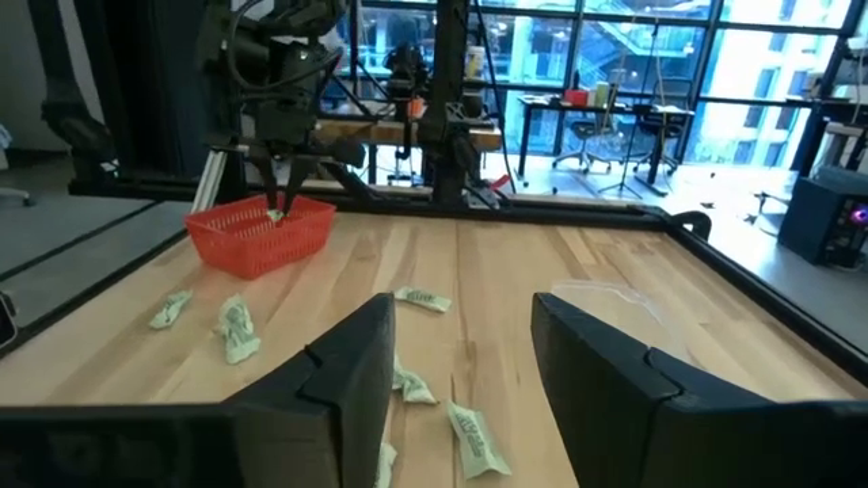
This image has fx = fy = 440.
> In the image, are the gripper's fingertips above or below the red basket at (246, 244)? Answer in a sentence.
In the image, the gripper's fingertips are below the red basket at (246, 244).
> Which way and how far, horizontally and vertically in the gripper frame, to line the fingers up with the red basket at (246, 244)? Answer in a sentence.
It's 20.7 centimetres left and 11.1 centimetres down in the gripper's frame.
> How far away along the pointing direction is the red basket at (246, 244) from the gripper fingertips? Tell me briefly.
Looks like 34.2 centimetres.
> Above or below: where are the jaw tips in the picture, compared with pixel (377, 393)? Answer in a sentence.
In the picture, the jaw tips are above pixel (377, 393).
